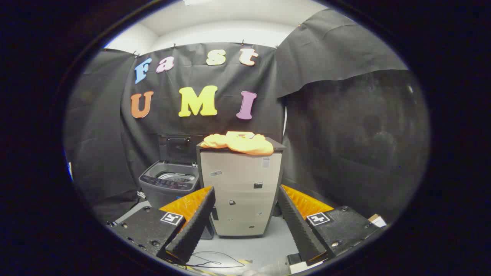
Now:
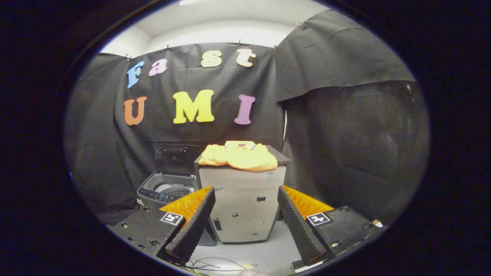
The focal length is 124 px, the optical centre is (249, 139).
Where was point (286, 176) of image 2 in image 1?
[282, 165]
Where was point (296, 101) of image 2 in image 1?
[295, 98]
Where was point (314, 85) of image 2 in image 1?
[308, 80]
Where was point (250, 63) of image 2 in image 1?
[252, 62]
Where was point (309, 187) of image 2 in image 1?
[307, 181]
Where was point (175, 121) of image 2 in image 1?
[180, 114]
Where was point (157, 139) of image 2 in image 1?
[161, 132]
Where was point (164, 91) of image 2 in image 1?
[170, 86]
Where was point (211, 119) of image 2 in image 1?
[215, 112]
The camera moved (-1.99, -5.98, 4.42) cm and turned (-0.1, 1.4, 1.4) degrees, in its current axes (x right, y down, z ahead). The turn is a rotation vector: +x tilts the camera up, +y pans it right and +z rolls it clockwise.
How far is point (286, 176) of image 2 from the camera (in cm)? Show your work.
Match in image 1: (282, 165)
Lens distortion: too large to triangulate
Depth by eye ≈ 47.3 cm
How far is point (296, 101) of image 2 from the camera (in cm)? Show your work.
Match in image 1: (295, 98)
Lens distortion: too large to triangulate
Depth by eye ≈ 82.1 cm
